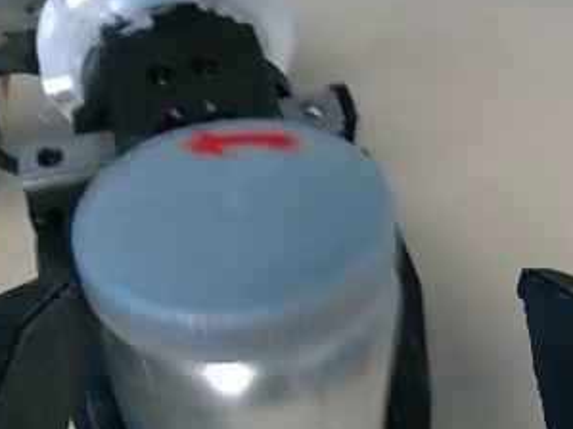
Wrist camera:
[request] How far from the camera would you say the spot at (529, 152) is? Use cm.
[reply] 40.0
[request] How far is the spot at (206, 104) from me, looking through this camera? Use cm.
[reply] 17.2
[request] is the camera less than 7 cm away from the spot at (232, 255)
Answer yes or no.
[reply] No.
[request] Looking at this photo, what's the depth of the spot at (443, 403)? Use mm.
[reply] 295
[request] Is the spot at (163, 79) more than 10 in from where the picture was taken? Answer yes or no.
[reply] No.
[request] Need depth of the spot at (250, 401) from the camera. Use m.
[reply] 0.120
